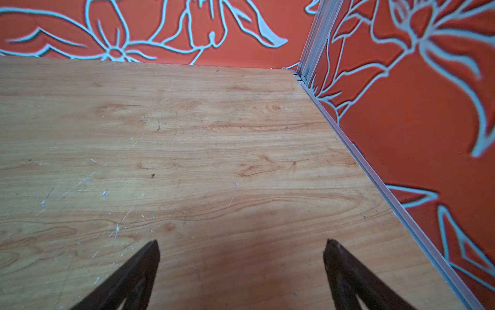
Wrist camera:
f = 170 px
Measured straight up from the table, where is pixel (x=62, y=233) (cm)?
~0.0 centimetres.
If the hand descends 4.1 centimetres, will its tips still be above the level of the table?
Yes.
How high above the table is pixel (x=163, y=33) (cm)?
~4.3 centimetres.
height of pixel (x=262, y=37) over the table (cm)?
~5.1 centimetres.
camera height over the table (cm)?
~18.1 centimetres.
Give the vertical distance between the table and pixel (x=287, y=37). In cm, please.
~5.6 centimetres.
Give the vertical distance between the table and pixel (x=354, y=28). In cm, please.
~11.0 centimetres.
